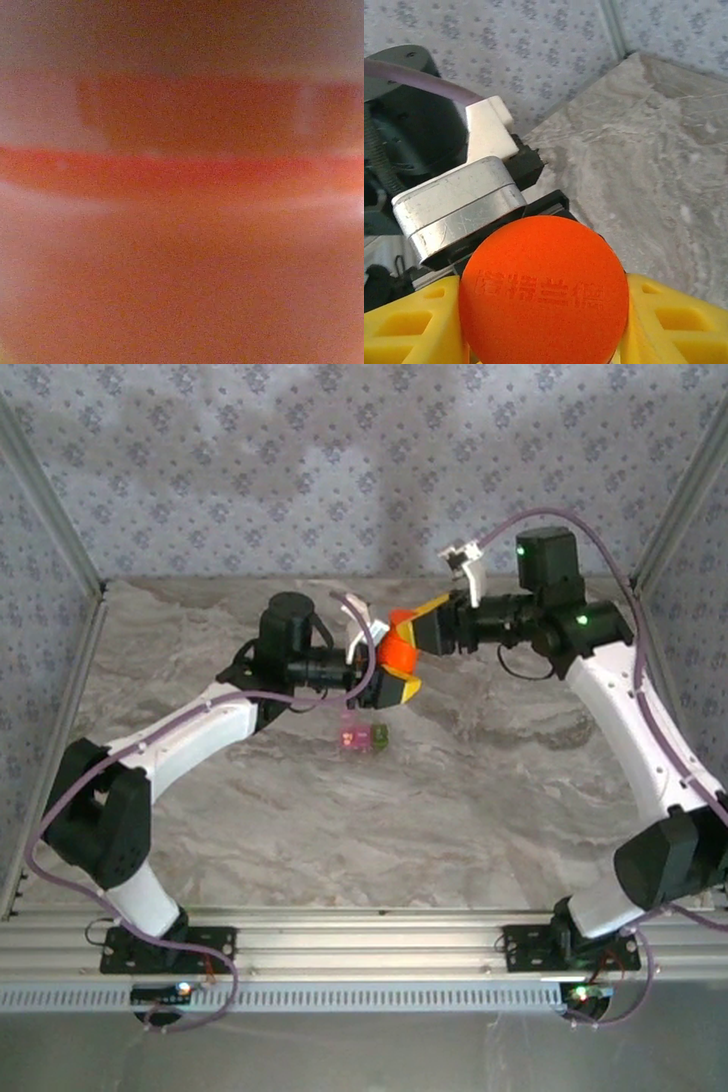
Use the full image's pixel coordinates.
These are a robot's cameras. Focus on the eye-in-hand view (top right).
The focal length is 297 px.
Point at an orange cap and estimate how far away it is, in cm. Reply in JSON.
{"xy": [542, 284], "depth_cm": 8.0}
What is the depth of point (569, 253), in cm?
8.4
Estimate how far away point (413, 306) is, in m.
0.073
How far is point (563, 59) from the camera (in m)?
0.777
